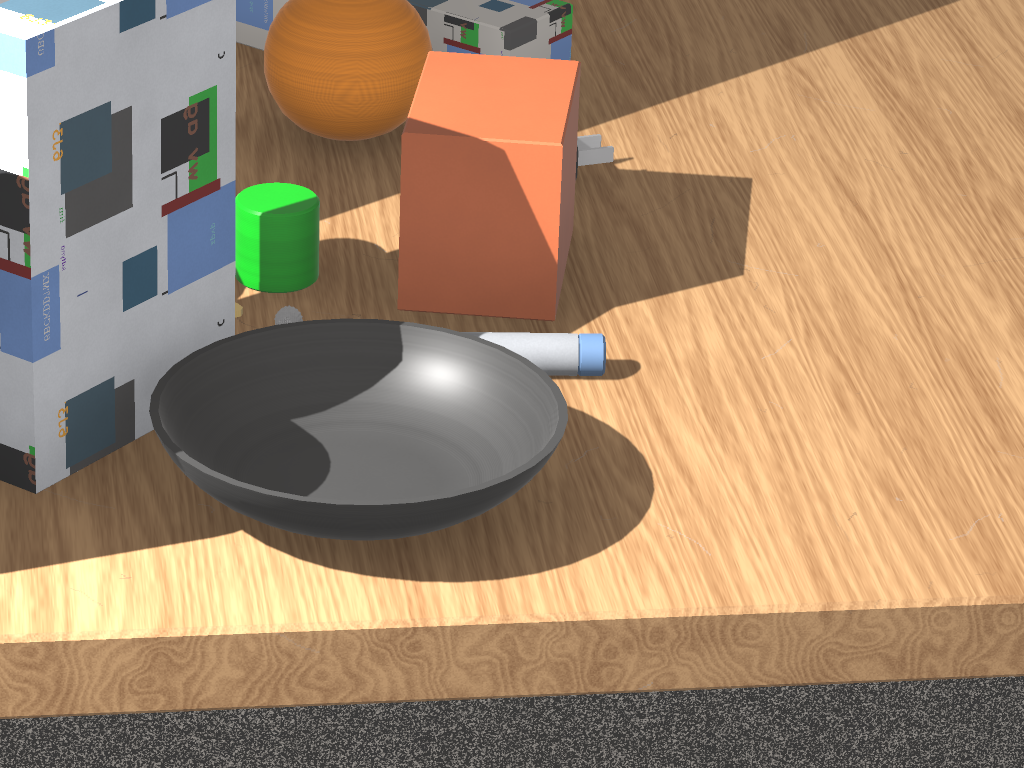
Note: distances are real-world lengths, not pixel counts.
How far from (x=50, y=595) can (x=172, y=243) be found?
0.142 meters

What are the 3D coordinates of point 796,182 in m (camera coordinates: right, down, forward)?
(0.113, -0.080, 1.470)

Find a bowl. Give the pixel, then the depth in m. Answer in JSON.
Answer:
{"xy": [358, 425], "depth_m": 1.253}

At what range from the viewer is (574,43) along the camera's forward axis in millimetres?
1601

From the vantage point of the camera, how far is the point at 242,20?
158.0cm

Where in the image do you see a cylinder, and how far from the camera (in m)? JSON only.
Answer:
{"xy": [277, 237], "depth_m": 1.348}

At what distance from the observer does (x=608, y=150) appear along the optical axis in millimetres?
1458

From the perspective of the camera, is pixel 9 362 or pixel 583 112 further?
pixel 583 112

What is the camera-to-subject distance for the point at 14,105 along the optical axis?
115.3 cm

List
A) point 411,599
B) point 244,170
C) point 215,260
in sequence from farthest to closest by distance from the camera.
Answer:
point 244,170
point 215,260
point 411,599

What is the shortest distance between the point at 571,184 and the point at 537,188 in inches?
2.57

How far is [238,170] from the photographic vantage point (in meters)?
1.461

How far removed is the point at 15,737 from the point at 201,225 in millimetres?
1023

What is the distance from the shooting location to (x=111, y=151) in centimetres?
119.2

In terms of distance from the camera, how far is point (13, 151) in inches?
45.70

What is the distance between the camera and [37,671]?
3.720 ft

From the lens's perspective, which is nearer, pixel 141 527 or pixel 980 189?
pixel 141 527

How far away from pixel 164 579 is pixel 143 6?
7.22 inches

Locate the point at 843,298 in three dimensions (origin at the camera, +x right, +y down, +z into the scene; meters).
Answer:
(0.123, -0.032, 1.372)
